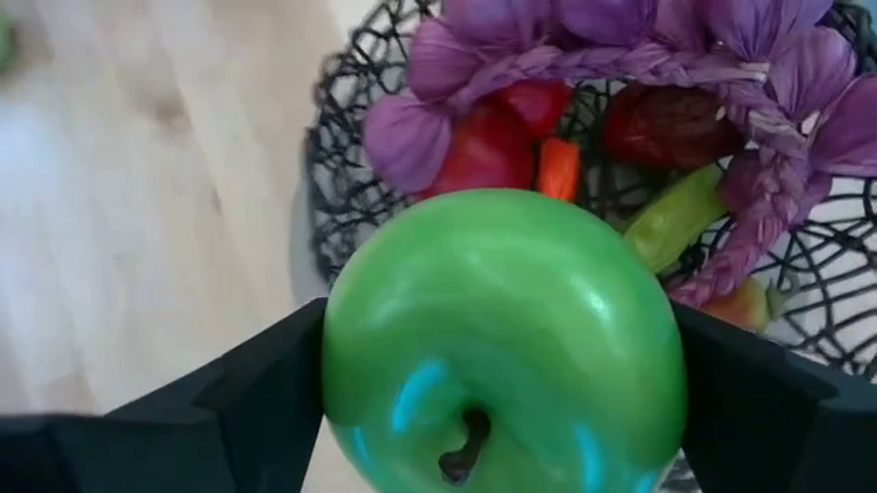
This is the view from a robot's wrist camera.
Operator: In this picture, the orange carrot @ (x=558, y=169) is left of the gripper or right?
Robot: right
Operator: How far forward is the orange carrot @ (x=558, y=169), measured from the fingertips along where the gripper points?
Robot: 6.7 in
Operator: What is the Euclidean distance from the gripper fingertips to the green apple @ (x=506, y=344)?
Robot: 1.4 in
